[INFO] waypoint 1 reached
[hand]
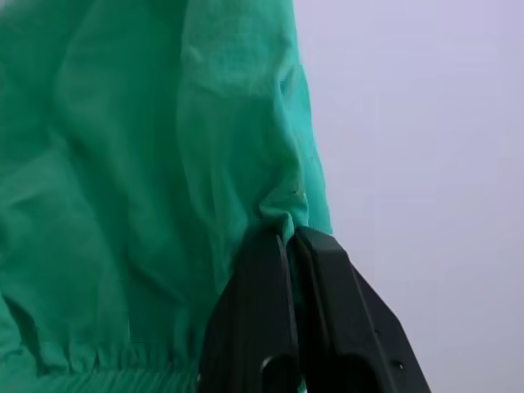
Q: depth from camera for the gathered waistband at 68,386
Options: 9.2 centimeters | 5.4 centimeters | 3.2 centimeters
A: 9.2 centimeters
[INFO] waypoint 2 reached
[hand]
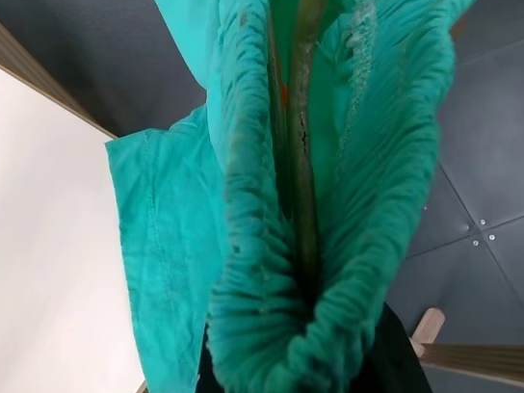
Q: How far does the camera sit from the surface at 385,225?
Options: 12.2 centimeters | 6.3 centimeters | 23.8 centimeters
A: 6.3 centimeters
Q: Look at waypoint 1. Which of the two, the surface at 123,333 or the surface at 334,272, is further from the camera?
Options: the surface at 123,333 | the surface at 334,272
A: the surface at 123,333
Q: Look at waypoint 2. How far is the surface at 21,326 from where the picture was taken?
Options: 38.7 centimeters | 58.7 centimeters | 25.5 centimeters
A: 25.5 centimeters
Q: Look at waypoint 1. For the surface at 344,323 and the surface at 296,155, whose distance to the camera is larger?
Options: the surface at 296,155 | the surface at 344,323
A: the surface at 296,155
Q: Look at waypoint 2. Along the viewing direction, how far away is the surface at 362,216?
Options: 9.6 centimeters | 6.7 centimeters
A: 6.7 centimeters
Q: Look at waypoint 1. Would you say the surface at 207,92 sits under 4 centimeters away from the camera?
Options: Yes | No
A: No
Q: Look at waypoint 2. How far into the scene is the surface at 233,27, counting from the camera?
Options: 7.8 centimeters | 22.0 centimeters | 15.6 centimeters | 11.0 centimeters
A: 7.8 centimeters
